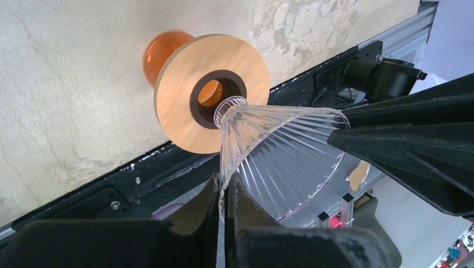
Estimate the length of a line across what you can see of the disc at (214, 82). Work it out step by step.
Physical span ≈ 11.4 cm
Edges: (165, 133), (251, 45)
Span in the image = √((251 - 165)² + (133 - 45)²) = 123 px
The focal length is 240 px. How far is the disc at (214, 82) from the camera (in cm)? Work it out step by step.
Distance = focal length · physical span / span in the image = 240 · 11.4 / 123 = 22.2 cm
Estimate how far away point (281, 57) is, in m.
0.43
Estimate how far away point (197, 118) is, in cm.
23.0
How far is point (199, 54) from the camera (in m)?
0.20
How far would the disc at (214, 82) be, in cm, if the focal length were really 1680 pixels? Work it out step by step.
Distance = focal length · physical span / span in the image = 1680 · 11.4 / 123 = 155.7 cm
